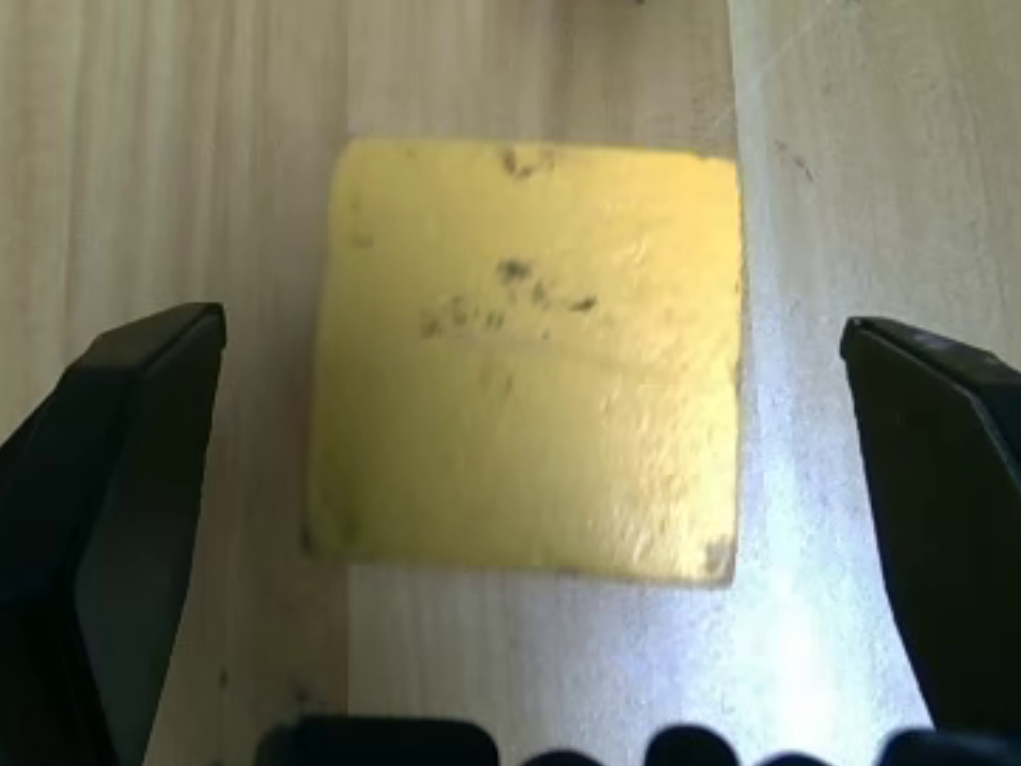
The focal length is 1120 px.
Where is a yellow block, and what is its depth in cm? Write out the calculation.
Pixel: (538, 357)
Opposite edges: (518, 569), (539, 143)
Size in the image = sqrt((539 - 518)^2 + (569 - 143)^2) = 427 px
Real size ≈ 4.0 cm
Distance from the camera = focal length * real size / size in the image = 1120 * 4.0 / 427 = 10.5 cm
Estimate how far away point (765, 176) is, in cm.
23.1
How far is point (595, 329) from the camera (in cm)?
10.5
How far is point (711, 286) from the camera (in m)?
0.106
